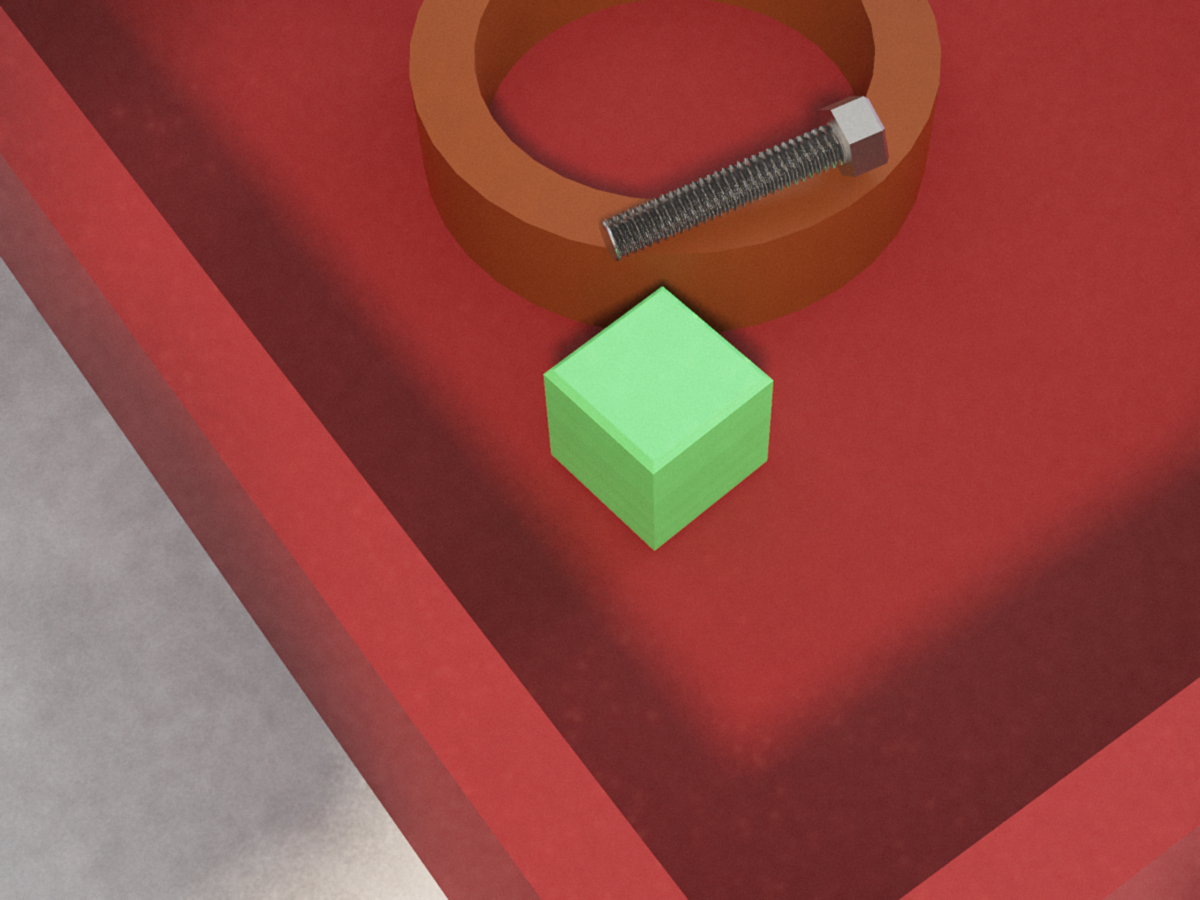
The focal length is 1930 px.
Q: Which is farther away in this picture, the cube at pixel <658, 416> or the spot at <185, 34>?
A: The more distant is the spot at <185, 34>.
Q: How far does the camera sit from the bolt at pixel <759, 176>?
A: Roughly 13.2 inches.
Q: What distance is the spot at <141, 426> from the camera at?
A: 12.7 inches.
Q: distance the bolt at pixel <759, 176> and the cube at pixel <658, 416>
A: About 2.0 inches, straight-line.
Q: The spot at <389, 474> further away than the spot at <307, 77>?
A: No.
